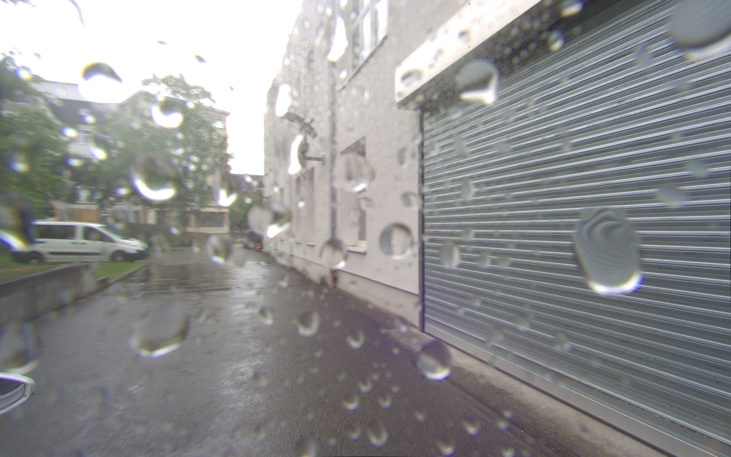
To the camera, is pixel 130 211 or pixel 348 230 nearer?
pixel 348 230

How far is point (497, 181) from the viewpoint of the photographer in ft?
13.1

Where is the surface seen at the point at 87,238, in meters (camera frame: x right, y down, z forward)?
(-11.90, 0.12, 15.97)

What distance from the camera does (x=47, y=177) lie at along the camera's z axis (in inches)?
419

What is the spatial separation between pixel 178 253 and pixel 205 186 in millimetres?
11451

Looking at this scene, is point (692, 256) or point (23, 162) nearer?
point (692, 256)

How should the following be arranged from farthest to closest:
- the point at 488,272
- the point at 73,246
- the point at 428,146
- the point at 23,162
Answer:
the point at 73,246 > the point at 23,162 > the point at 428,146 > the point at 488,272

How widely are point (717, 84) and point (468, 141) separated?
2.41 metres

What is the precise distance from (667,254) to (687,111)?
2.89 feet

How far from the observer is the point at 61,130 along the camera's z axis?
7.98m

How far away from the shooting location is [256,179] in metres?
21.3

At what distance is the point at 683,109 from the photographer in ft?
7.84

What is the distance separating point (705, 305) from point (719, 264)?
252mm

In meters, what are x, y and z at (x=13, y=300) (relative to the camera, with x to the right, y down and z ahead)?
(-5.49, 0.97, 5.81)

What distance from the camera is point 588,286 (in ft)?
9.98

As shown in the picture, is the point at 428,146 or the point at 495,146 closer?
the point at 495,146

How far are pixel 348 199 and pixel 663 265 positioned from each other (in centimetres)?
730

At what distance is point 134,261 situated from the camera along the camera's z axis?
59.3 feet

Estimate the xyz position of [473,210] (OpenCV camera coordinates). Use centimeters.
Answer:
(128, -29, 444)

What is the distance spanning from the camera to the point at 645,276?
263 centimetres

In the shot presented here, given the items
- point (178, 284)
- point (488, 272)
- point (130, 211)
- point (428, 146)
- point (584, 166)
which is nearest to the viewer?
point (584, 166)

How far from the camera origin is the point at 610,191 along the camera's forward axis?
286 cm

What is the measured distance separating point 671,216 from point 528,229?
1.25m
